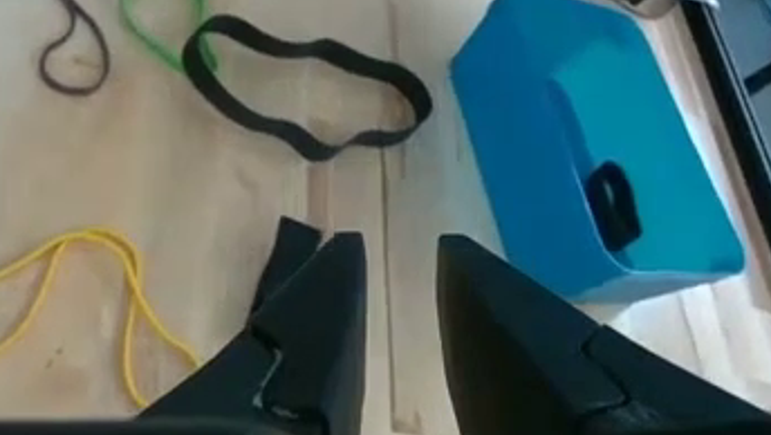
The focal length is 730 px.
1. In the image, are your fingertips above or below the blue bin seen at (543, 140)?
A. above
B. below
B.
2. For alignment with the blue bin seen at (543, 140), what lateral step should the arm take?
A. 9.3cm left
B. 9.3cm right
B.
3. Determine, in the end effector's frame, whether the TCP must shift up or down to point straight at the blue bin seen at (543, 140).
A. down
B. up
A.
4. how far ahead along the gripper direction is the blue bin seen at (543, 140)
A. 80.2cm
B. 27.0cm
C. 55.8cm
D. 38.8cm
B.
